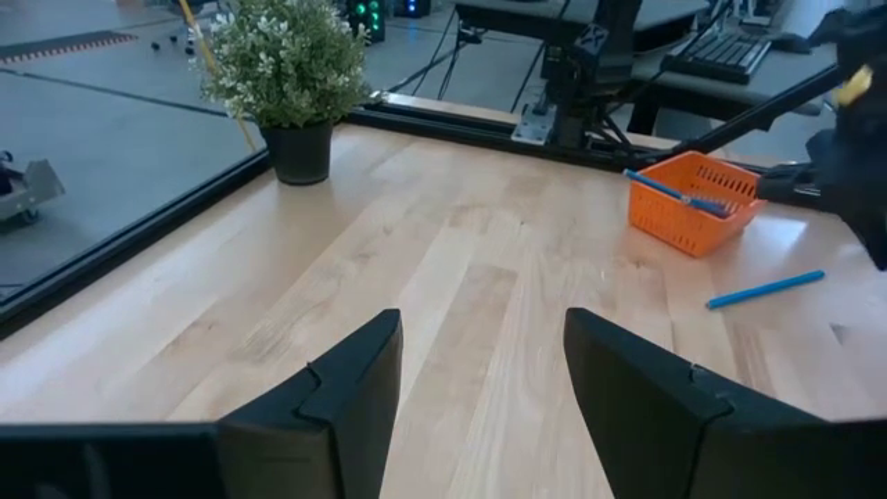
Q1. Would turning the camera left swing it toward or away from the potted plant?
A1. toward

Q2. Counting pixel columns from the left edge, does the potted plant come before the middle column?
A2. yes

